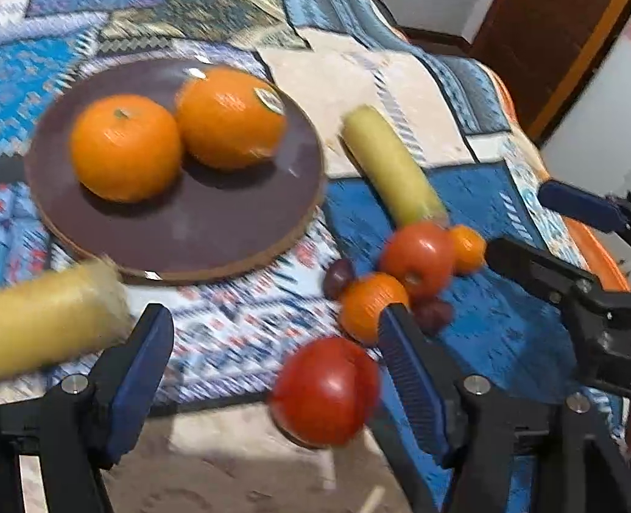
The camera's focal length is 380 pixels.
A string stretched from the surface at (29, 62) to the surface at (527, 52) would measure 2.1 meters.
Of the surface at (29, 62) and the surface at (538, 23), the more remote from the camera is the surface at (538, 23).
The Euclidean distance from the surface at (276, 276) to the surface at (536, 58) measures 2.0 meters.
